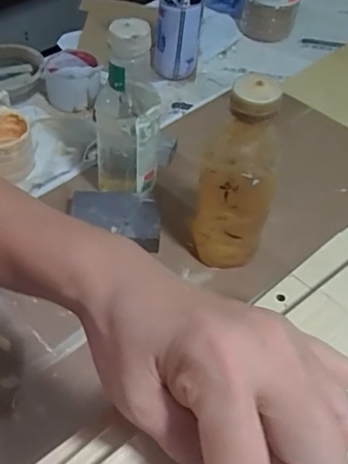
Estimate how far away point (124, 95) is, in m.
0.53
